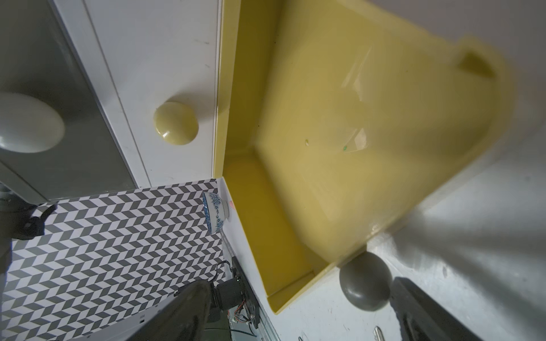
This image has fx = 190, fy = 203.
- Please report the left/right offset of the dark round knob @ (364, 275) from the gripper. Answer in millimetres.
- Right 39 millimetres.
